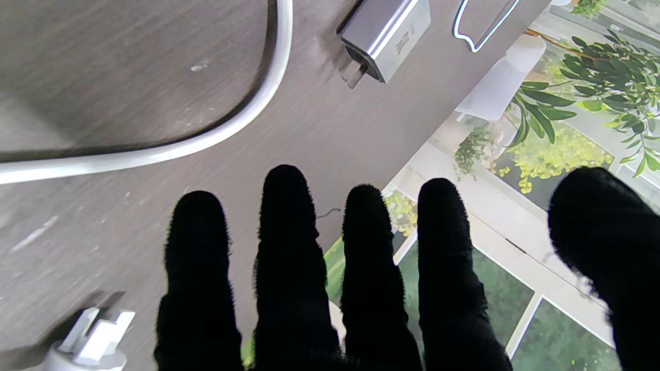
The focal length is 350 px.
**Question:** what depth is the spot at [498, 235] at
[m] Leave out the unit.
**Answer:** 0.566

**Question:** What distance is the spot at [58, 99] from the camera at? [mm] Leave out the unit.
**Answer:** 115

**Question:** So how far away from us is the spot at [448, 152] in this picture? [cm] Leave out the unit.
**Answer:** 61.7

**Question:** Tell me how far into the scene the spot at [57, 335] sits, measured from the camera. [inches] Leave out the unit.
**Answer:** 7.2

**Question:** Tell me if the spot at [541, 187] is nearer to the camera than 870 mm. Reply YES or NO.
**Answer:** YES

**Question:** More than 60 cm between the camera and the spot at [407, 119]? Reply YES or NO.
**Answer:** NO

